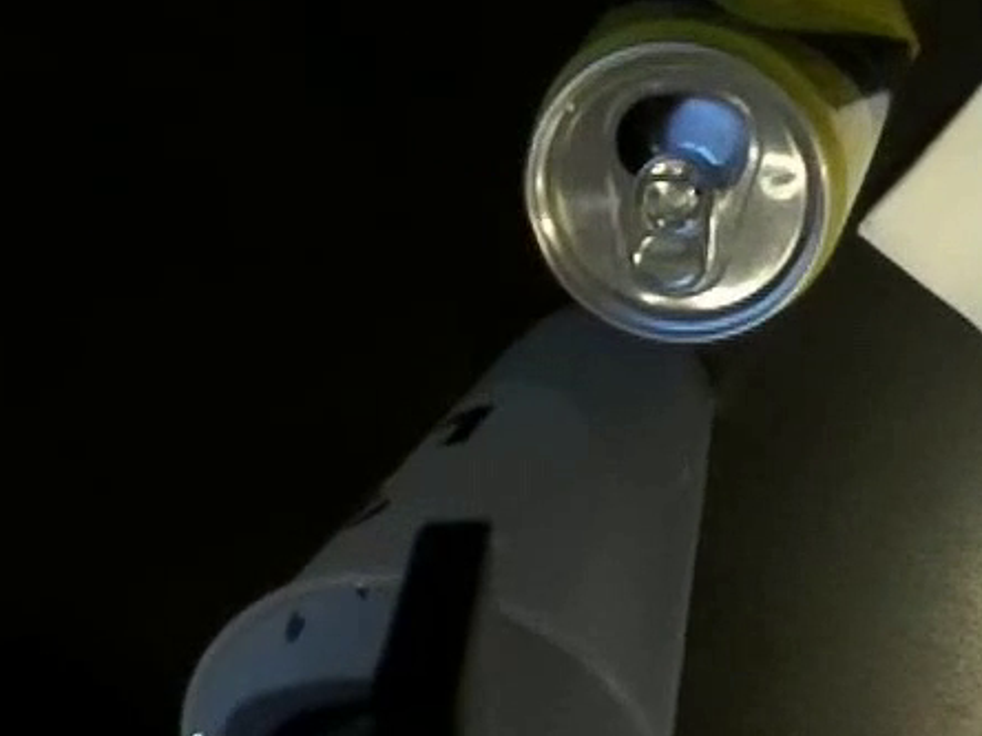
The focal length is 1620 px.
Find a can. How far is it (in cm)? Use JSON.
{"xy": [717, 102], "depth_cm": 28.8}
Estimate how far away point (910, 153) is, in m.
0.413
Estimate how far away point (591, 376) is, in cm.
40.0
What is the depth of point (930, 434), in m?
0.445
